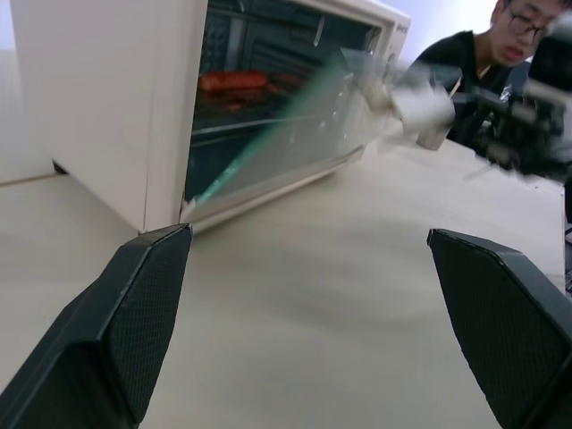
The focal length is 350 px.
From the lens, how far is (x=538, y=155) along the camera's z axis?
253 millimetres

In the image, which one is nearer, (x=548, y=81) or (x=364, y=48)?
(x=548, y=81)

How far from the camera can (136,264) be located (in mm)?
69

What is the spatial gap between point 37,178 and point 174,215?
0.521 feet

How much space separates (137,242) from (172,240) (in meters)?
0.010

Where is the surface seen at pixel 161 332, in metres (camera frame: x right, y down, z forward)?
(-0.027, 0.026, 0.077)

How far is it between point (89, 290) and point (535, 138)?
0.977 feet

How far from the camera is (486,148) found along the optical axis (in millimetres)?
274

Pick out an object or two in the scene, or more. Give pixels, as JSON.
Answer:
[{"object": "sausage tray", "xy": [241, 95]}]

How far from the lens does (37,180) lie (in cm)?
28.7

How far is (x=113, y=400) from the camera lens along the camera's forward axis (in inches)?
2.44

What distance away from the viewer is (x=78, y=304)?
6.1 cm

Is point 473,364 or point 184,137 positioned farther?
point 184,137

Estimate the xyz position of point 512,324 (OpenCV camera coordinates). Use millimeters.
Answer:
(43, 21, 66)

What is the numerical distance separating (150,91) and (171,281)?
14.6cm

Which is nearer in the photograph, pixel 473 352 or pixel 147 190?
pixel 473 352

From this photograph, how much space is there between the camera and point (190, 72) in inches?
7.08

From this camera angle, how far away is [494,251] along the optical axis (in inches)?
2.97
